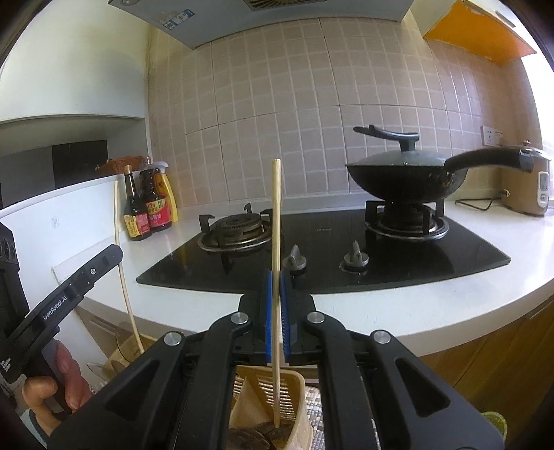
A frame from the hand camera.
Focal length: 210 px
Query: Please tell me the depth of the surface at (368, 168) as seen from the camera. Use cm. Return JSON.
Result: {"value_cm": 36.8}
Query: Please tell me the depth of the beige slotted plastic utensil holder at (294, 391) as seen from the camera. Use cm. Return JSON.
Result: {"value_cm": 11.8}
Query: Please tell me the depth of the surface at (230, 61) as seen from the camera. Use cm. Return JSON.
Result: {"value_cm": 63.1}
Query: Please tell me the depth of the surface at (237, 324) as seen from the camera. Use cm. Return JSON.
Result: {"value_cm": 7.1}
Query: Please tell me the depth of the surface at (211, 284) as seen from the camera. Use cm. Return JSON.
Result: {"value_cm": 32.8}
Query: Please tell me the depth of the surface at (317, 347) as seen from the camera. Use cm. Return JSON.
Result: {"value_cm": 6.6}
